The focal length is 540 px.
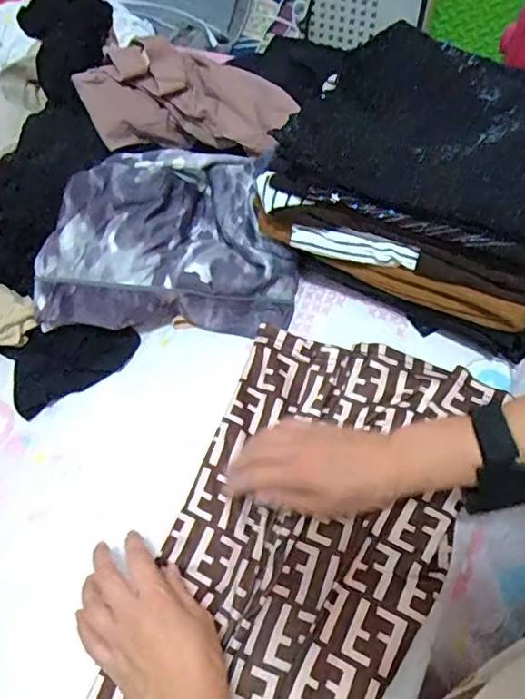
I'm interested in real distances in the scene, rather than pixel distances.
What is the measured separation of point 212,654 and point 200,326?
32.9 centimetres

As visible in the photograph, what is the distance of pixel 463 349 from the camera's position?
1.823 ft

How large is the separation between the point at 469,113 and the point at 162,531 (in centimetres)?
49.0

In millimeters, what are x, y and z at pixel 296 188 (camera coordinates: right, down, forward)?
(33, -157, 522)

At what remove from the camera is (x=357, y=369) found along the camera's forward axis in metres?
0.531

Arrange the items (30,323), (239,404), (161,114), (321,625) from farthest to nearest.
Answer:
(161,114) → (30,323) → (239,404) → (321,625)

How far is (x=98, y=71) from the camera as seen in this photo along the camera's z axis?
630mm

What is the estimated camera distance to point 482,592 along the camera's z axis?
520mm

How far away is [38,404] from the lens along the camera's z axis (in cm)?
56.8

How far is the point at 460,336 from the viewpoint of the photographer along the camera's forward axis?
1.792ft

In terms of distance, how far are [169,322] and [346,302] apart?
0.198 m

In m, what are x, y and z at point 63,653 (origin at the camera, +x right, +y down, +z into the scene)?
(-0.166, 0.253, 0.447)

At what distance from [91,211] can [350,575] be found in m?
0.443

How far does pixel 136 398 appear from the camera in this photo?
570 millimetres

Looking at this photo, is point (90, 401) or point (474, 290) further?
point (90, 401)

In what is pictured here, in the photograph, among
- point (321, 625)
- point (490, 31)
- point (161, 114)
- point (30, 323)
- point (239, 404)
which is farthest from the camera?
point (490, 31)

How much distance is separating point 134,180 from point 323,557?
0.421 meters

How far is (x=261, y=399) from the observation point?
53.5cm

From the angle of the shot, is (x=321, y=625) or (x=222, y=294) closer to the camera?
(x=321, y=625)

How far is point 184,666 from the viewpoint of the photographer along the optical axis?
346 millimetres

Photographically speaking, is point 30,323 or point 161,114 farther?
point 161,114

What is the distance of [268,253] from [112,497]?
0.291 metres

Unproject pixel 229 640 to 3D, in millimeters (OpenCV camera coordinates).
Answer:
(-26, 232, 426)
